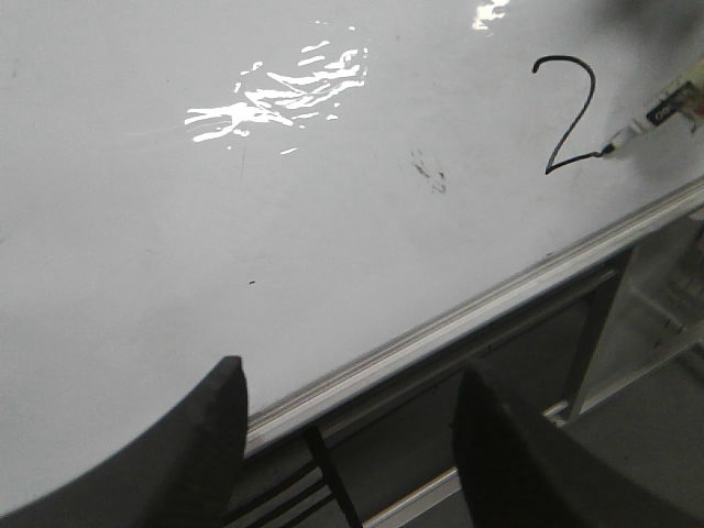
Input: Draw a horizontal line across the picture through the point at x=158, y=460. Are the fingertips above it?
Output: Yes
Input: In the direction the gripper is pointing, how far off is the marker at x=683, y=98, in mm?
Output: 206 mm
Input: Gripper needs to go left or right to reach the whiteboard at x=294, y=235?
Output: Left
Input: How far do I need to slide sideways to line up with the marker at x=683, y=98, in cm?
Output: 18.3 cm right
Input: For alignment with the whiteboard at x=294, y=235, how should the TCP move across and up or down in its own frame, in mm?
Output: 28 mm left, then 24 mm down
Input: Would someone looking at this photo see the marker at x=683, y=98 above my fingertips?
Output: Yes
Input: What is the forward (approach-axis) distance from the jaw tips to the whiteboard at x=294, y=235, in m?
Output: 0.168 m
